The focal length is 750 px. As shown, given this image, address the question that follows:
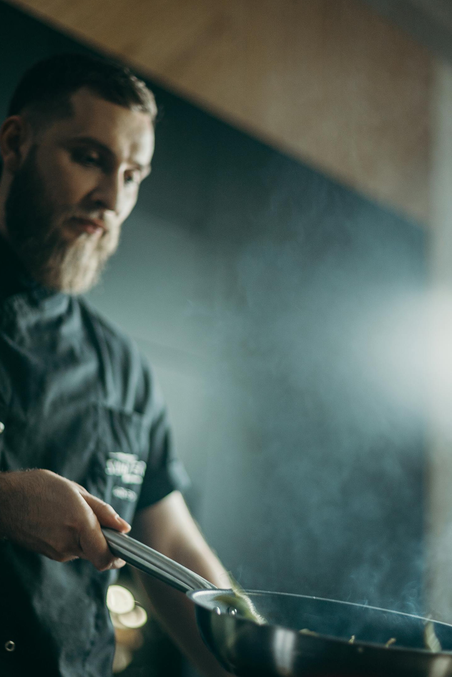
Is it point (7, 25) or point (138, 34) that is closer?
point (7, 25)

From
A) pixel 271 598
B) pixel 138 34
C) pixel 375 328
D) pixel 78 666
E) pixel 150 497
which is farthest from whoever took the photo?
pixel 375 328

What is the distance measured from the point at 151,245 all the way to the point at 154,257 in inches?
1.0

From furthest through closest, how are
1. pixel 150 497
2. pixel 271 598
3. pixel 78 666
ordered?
pixel 150 497, pixel 78 666, pixel 271 598

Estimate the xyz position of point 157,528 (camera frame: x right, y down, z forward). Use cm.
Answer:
(-11, 31, 120)

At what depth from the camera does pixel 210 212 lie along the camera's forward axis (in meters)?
1.61

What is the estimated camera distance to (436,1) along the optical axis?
6.90 ft

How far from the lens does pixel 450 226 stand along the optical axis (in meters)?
2.27

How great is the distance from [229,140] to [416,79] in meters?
0.86

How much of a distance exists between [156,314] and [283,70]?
75 cm

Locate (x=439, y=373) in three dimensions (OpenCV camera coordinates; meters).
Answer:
(0.62, 0.10, 2.16)

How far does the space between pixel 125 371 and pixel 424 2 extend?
4.80 feet

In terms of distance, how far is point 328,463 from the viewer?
177 centimetres

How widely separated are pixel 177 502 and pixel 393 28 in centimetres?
158

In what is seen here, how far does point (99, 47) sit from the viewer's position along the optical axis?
1.43 meters

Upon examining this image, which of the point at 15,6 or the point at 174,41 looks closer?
the point at 15,6

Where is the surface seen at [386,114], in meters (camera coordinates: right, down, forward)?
(0.45, -0.62, 2.12)

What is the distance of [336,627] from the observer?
80 centimetres

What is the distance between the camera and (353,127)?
6.54ft

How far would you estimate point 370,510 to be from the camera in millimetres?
1846

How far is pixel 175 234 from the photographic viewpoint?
1.53m

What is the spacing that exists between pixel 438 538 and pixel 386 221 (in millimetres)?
867

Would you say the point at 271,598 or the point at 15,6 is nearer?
the point at 271,598
